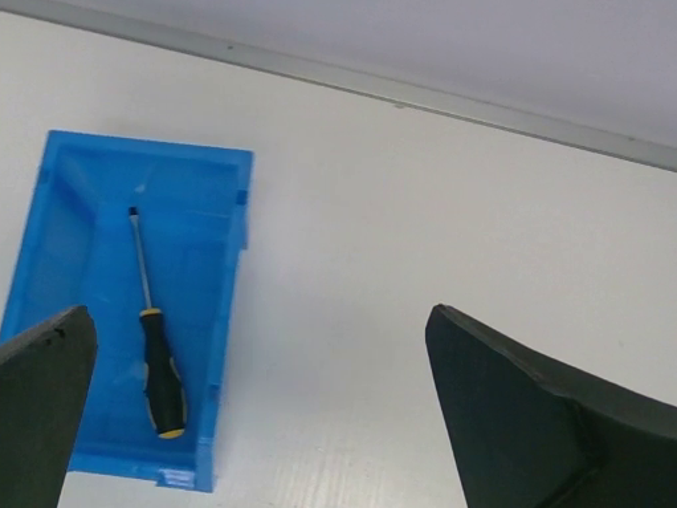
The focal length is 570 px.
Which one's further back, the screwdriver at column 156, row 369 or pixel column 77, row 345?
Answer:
screwdriver at column 156, row 369
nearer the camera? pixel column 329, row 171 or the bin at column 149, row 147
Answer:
bin at column 149, row 147
